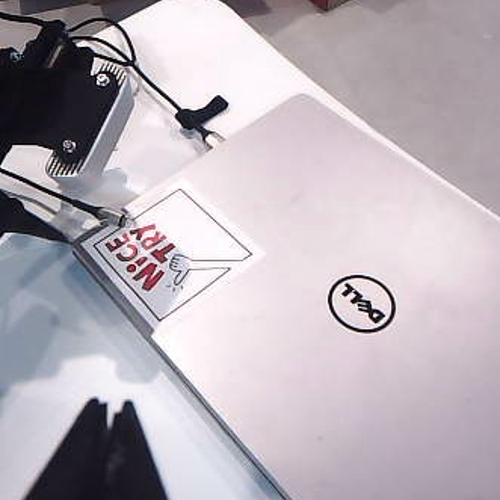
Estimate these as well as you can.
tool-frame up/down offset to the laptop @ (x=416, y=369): down: 8.9in
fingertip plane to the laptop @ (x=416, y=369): 8.5in
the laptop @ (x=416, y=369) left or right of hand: right
